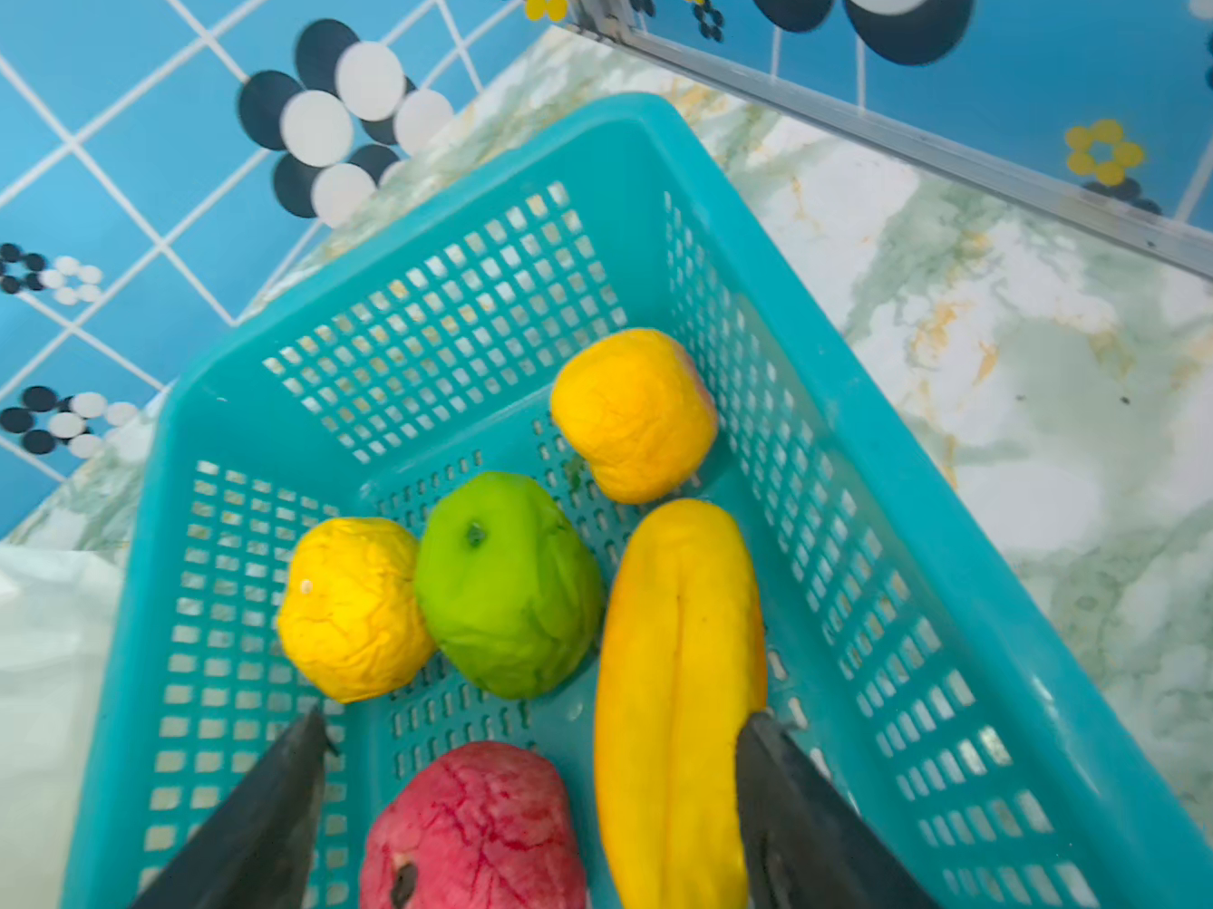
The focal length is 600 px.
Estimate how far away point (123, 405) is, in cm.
53.7
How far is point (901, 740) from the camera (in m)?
0.17
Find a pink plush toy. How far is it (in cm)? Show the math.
Position in the image: (474, 878)
Endpoints: (365, 850), (577, 850)
Apparent size = 577 − 365 = 212 px
Real size ≈ 6.6 cm
Distance from the camera = focal length × real size ÷ apparent size = 600 × 6.6 ÷ 212 = 18.7 cm
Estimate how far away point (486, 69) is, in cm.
52.7
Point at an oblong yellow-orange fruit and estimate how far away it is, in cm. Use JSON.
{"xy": [686, 648], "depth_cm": 18.7}
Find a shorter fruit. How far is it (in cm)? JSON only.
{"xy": [354, 636], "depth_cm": 23.0}
